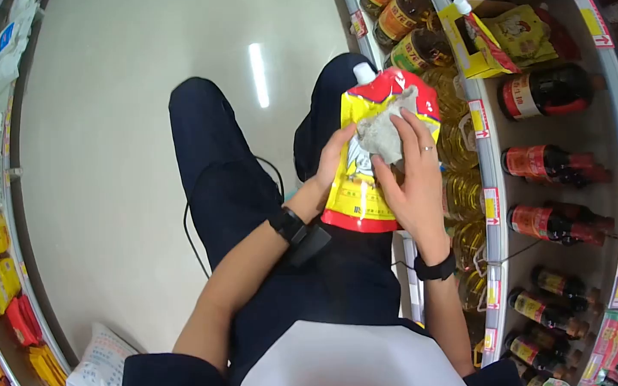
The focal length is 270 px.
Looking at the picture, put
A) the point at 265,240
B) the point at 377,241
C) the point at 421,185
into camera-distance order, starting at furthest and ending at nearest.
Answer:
the point at 377,241, the point at 265,240, the point at 421,185

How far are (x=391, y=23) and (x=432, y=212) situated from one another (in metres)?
0.75

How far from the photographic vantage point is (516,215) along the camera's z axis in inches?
18.51

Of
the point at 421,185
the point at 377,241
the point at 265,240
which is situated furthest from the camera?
the point at 377,241

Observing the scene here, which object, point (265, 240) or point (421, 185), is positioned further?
point (265, 240)

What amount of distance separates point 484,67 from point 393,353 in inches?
20.61

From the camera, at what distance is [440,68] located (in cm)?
66.0

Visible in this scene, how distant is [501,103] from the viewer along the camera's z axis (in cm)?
48.3

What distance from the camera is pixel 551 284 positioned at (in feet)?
1.41

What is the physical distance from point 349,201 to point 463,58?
40.5 centimetres

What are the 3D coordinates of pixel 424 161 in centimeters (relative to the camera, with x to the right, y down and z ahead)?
(14.1, -4.1, 30.3)

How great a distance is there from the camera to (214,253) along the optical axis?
1.457 ft

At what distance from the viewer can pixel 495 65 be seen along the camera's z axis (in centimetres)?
35.0

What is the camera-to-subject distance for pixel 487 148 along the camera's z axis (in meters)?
0.50

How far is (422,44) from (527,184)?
50.1cm

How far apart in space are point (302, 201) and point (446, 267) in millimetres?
220

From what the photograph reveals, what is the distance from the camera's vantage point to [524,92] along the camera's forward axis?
40.8 centimetres

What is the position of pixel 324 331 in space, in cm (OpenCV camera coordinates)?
(1.5, 15.4, 26.6)

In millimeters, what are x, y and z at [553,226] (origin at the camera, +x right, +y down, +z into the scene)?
(507, 53, 371)

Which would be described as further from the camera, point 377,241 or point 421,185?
point 377,241

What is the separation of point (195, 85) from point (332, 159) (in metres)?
0.32

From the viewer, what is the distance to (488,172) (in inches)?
19.76
